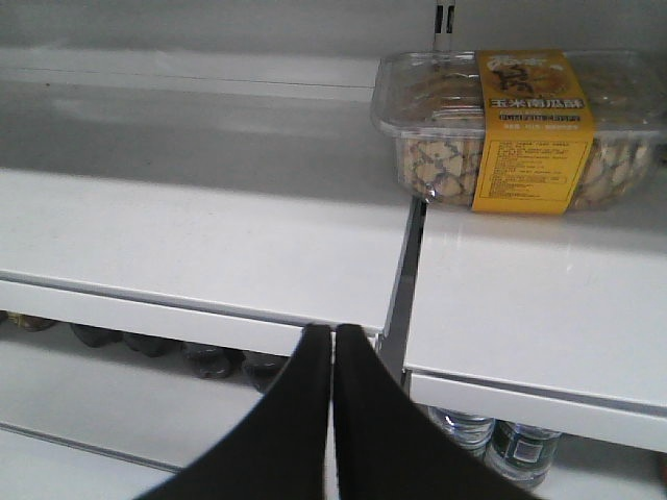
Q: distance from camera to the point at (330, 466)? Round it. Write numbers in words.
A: eleven centimetres
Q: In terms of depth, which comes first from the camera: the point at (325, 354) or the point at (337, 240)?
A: the point at (325, 354)
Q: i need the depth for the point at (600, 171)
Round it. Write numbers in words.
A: thirty-eight centimetres
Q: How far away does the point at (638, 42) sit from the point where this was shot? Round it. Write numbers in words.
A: fifty centimetres
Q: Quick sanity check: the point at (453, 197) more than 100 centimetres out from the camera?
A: no
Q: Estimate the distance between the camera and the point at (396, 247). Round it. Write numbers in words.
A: forty centimetres
